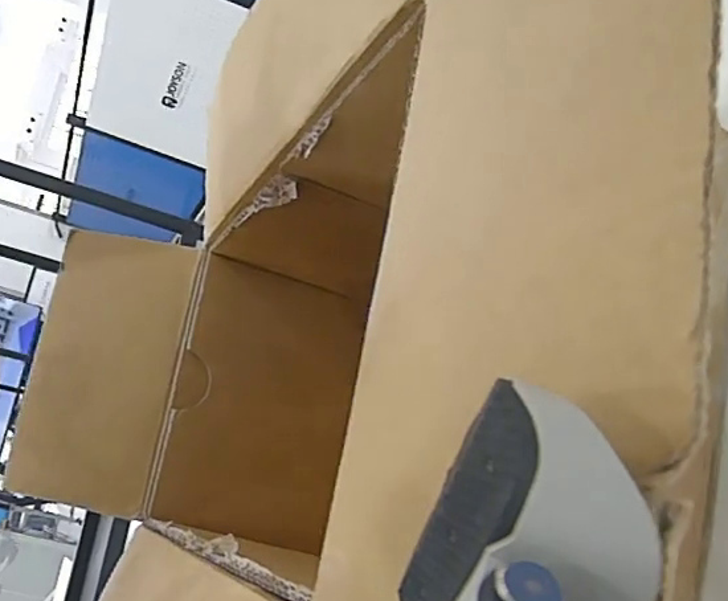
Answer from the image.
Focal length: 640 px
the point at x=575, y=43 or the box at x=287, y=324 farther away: box at x=287, y=324
